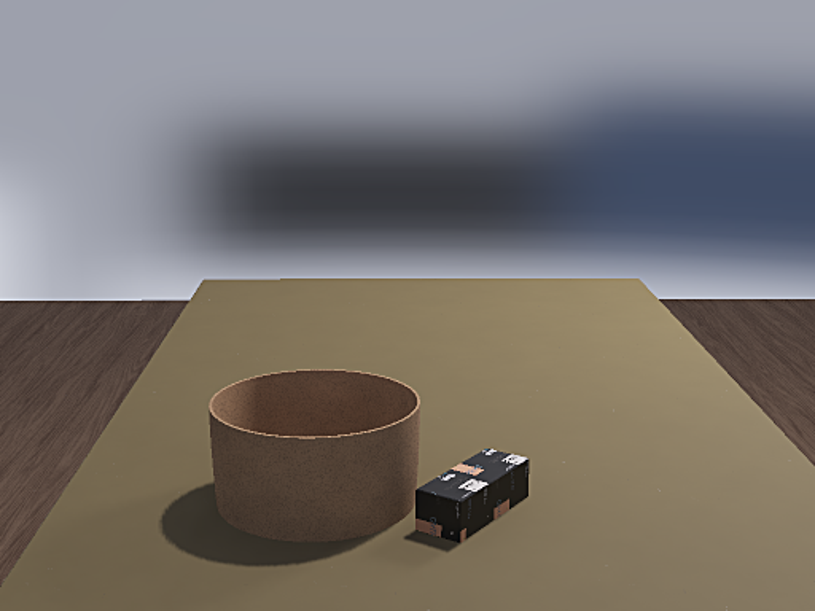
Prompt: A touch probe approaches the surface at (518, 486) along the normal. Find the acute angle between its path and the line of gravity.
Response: 90 deg

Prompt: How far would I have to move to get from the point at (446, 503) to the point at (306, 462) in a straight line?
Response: 12.4 cm

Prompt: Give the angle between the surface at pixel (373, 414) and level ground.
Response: 88 deg

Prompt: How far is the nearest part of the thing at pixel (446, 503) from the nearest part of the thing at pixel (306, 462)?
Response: 2.0 cm

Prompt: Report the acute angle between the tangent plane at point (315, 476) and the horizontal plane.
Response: 88 deg

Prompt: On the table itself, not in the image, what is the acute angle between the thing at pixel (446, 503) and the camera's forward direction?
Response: 34 deg

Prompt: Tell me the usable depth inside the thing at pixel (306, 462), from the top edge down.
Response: 8.8 cm

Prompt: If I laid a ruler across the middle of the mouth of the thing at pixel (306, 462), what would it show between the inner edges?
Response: 18.4 cm

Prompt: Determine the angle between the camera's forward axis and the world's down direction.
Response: 76 deg

